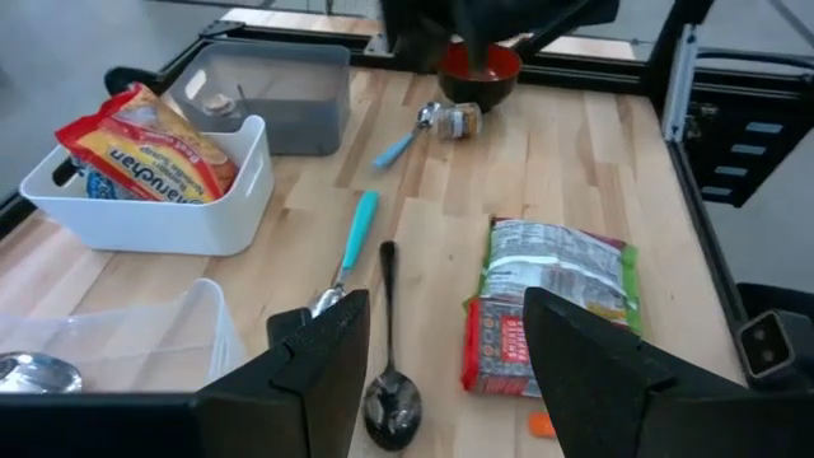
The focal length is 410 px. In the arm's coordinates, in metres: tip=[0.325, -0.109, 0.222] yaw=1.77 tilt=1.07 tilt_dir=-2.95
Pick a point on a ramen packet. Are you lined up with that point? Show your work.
Ramen packet: pixel (140, 150)
Spot straight below the gripper: below the picture
Gap right in the picture: about -0.258 m
Gap up in the picture: about 0.245 m
Picture right, in the arm's axes = (cos(yaw), sin(yaw)) = (cos(1.77), sin(1.77)) = (-0.198, 0.980)
Picture up, in the arm's axes = (-sin(yaw), cos(yaw)) = (-0.980, -0.198)
Move = gap right * picture right + gap up * picture up = -0.258 * (-0.198, 0.980) + 0.245 * (-0.980, -0.198) = (-0.189, -0.301) m
New position = tip + move = (0.325, -0.109) + (-0.189, -0.301) = (0.136, -0.410) m
Length of the move = sqrt((-0.189)^2 + (-0.301)^2) = 0.355 m
Lined up (within 0.02 m)? 0.355 >= 0.02, so no
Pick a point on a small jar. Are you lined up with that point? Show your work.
Small jar: pixel (455, 120)
Spot straight below the gripper: below the picture
Gap right in the picture: about 0.049 m
Gap up in the picture: about 0.396 m
Picture right, in the arm's axes = (cos(yaw), sin(yaw)) = (cos(1.77), sin(1.77)) = (-0.198, 0.980)
Picture up, in the arm's axes = (-sin(yaw), cos(yaw)) = (-0.980, -0.198)
Move = gap right * picture right + gap up * picture up = 0.049 * (-0.198, 0.980) + 0.396 * (-0.980, -0.198) = (-0.398, -0.030) m
New position = tip + move = (0.325, -0.109) + (-0.398, -0.030) = (-0.073, -0.139) m
Length of the move = sqrt((-0.398)^2 + (-0.030)^2) = 0.399 m
Lined up (within 0.02 m)? 0.399 >= 0.02, so no
